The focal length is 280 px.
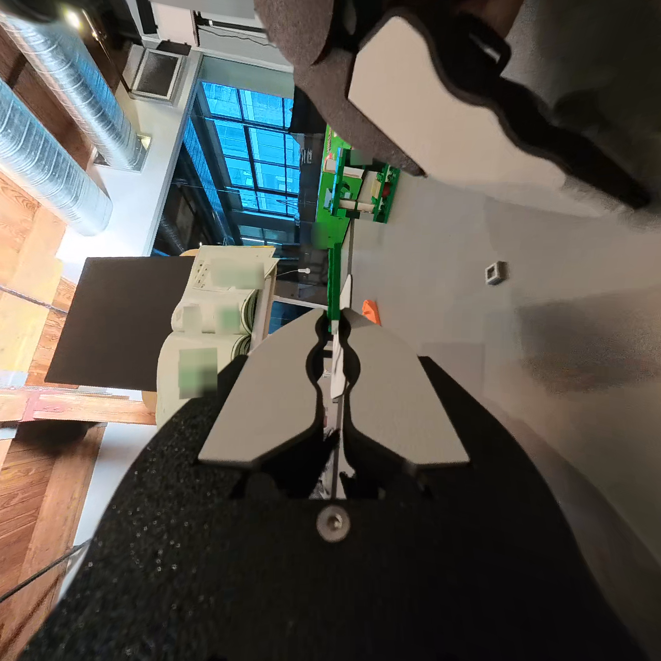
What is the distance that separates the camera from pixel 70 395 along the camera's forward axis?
2.36 m

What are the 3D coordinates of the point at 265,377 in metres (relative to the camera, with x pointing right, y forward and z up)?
(-0.020, 0.087, -0.015)

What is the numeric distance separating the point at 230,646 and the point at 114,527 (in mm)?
31

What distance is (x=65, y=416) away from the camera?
90.47 inches

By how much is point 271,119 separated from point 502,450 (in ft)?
18.31

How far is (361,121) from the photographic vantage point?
102 millimetres

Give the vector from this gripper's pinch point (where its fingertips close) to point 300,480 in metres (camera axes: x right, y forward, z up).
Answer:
(-0.038, 0.192, -0.191)

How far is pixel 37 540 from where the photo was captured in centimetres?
300.4

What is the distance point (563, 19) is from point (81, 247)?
364.4 centimetres

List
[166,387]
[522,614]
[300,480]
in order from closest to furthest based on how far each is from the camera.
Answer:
[522,614]
[300,480]
[166,387]

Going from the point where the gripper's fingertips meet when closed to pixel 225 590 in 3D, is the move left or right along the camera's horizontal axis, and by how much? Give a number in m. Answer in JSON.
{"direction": "left", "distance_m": 0.017}

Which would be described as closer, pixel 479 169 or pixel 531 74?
pixel 479 169

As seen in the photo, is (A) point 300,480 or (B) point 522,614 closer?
(B) point 522,614

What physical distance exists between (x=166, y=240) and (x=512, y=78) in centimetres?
490.1

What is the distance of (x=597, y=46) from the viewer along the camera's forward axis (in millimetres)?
90

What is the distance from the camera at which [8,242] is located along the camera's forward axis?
2.46m

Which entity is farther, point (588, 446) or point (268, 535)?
point (588, 446)

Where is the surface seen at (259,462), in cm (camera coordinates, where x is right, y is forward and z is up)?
(-1.6, 6.3, -3.0)

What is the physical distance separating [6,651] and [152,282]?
15.895 ft

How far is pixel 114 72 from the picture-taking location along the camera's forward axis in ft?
10.21

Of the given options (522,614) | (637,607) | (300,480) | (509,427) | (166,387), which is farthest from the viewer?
(166,387)

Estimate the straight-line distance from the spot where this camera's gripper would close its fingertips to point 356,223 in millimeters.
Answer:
438

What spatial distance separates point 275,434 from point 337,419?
0.46 m

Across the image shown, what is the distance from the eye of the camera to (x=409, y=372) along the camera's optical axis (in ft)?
0.29

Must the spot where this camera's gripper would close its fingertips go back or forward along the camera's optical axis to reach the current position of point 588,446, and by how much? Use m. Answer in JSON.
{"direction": "back", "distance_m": 0.065}

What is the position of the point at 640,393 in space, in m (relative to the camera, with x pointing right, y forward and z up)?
(0.077, 0.069, -0.016)

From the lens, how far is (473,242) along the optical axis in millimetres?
145
